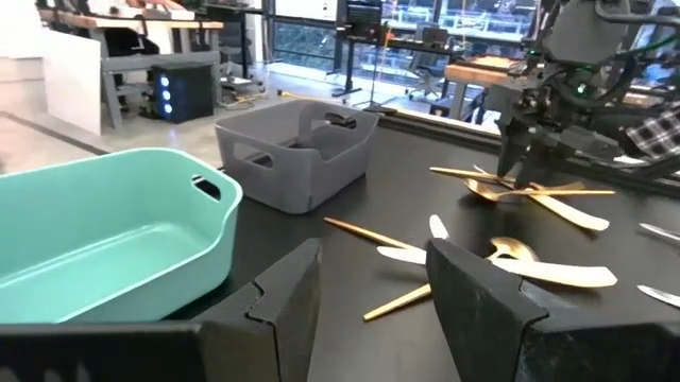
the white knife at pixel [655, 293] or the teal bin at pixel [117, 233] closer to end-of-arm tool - The teal bin.
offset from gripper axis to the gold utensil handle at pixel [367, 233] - 1.4 cm to the right, 10.8 cm down.
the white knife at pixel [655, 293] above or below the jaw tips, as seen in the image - Below.
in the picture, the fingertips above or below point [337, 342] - Above.
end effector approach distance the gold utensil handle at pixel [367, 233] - 23.1 cm.
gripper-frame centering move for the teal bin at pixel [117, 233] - 21.7 cm to the left, 8.5 cm down.
